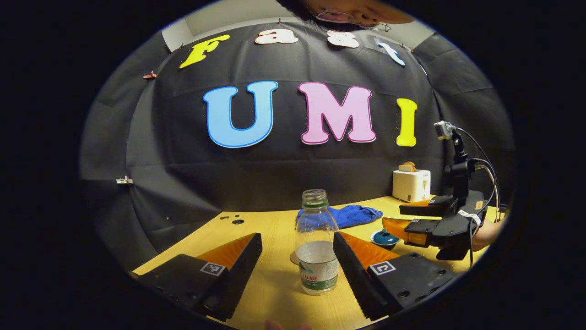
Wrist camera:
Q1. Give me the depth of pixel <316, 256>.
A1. 14.1 cm

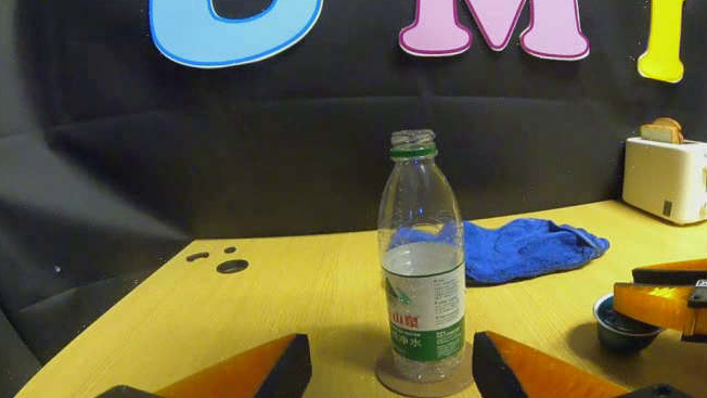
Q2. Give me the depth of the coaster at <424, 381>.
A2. 25.5 cm

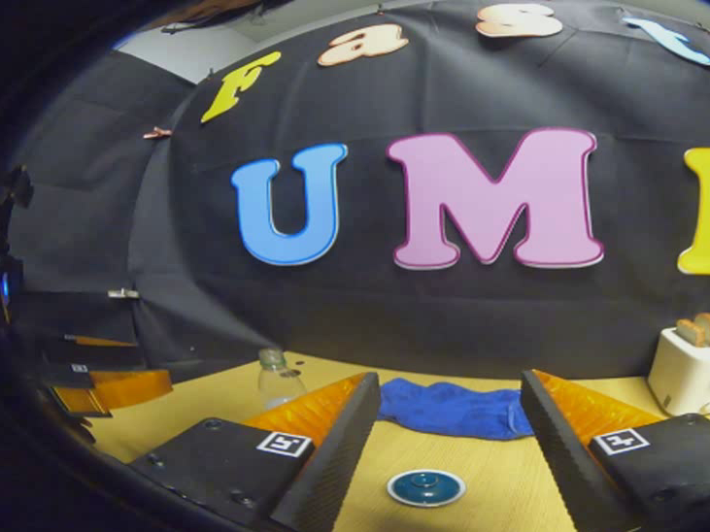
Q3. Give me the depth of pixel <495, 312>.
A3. 46.9 cm

